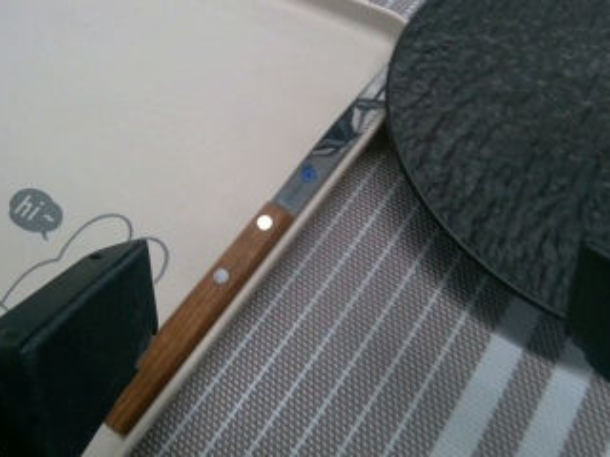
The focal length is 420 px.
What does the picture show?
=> A knife with a wooden handle lies along the edge of a cream tray, beside a round, dark, textured plate on a striped woven mat.
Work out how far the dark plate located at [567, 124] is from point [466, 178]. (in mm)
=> 58
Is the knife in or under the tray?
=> In
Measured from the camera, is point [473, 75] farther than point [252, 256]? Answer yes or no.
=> Yes
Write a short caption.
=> A wooden-handled knife on a cream tray beside a black plate.
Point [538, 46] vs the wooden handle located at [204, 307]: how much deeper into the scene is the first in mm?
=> 40
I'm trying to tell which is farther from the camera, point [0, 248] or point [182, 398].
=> point [0, 248]
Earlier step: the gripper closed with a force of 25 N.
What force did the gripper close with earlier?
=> The gripper closed with a force of 25 N.
